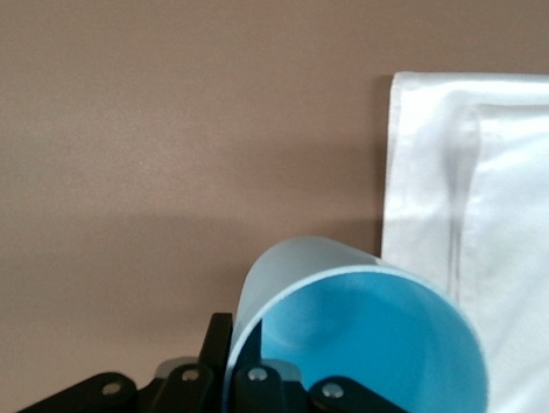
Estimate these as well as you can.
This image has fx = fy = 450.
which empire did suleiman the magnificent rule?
the ottoman empire
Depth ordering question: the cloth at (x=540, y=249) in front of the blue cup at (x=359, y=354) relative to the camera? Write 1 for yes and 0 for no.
0
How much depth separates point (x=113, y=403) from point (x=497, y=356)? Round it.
0.16 metres.
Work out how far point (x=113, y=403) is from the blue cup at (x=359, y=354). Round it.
0.12 metres.
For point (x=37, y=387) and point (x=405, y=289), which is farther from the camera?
Point (x=37, y=387).
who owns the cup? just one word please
unknown
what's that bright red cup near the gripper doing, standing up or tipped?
the cup near the gripper is light blue, not red.
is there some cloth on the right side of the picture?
yes, there's some cloth on the right.
